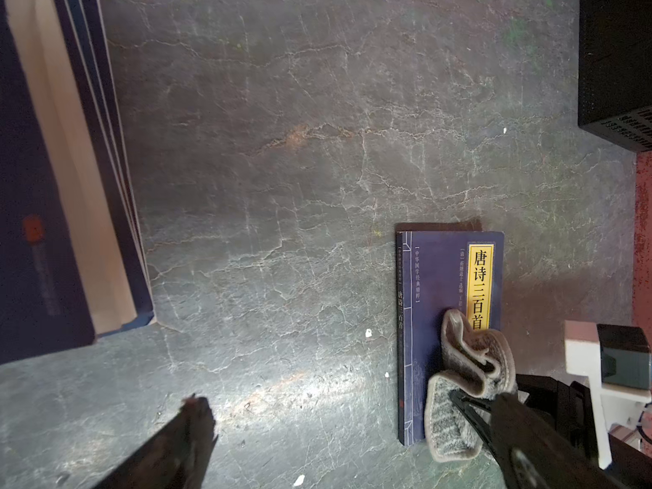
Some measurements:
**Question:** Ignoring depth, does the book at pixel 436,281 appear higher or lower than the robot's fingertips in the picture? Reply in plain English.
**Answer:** In the picture, the book at pixel 436,281 appears higher than the robot's fingertips.

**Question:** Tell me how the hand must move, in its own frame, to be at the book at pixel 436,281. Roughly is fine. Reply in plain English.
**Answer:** Go 8 centimetres to the right, 6 centimetres down and 17 centimetres forward.

